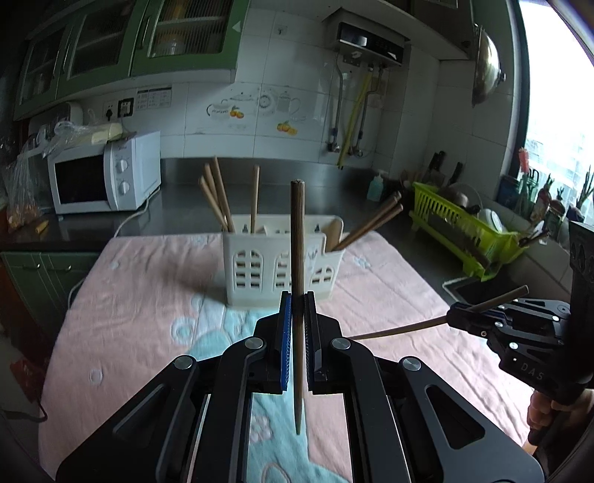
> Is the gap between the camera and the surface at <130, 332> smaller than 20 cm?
No.
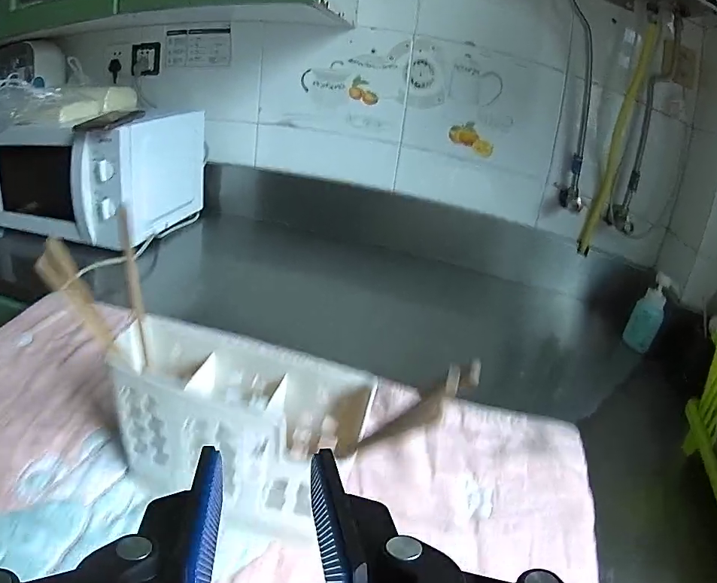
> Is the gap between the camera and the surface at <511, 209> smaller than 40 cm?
No.
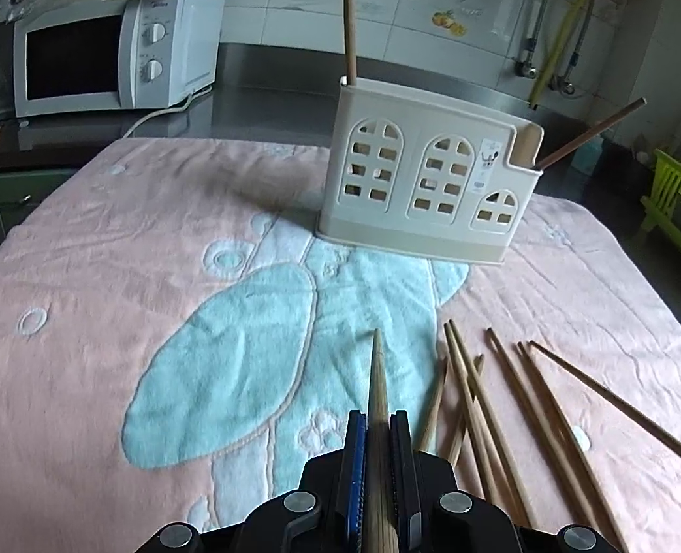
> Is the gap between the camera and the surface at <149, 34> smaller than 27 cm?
No.
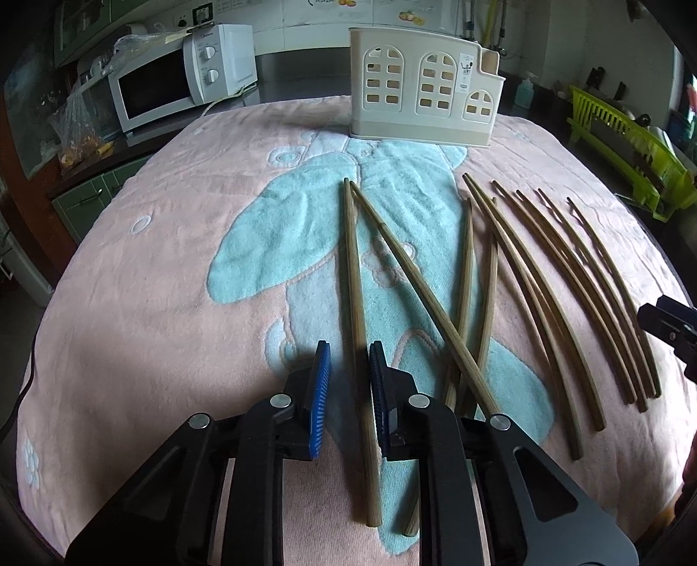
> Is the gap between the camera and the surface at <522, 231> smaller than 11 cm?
No.
